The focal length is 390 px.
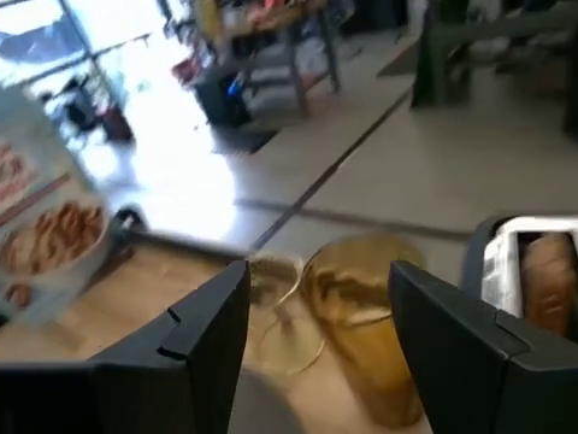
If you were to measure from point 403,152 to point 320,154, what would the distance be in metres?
0.471

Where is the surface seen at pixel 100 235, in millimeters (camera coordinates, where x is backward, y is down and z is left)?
(-553, 26, 263)

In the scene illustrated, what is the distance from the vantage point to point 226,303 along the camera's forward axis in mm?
79

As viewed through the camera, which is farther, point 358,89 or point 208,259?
point 358,89

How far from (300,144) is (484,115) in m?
1.116

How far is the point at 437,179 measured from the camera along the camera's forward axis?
193.2 cm

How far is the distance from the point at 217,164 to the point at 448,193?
4.500ft

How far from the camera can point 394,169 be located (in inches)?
81.54

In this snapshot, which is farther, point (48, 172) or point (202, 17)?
point (202, 17)

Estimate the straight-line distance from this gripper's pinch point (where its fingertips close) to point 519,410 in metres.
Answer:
0.057

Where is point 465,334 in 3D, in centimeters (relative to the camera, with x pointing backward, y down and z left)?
(-7.1, 2.1, -3.2)

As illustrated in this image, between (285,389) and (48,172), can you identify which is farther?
(48,172)

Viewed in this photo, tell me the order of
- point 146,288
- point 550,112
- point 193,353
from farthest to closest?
point 550,112, point 146,288, point 193,353

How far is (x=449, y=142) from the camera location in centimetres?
217.3

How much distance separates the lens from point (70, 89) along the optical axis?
3.259 metres

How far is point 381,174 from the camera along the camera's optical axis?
2062mm

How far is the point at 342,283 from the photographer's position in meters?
0.271

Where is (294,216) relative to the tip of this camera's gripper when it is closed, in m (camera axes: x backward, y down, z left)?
(-1.807, -0.022, -0.016)

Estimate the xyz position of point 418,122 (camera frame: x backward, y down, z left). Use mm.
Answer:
(-2433, -585, -802)

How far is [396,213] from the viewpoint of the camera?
1.790 m

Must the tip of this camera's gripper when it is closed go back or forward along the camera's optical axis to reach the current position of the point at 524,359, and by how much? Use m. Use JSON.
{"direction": "back", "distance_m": 0.050}

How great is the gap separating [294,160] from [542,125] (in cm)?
137.8

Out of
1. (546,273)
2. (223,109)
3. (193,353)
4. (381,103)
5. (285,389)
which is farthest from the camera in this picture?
(223,109)

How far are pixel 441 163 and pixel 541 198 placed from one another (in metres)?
0.505

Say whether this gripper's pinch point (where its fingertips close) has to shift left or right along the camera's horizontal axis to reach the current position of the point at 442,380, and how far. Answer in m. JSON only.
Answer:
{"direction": "right", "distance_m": 0.020}

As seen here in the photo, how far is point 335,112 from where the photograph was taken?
2768 mm

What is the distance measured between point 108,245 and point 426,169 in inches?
69.55
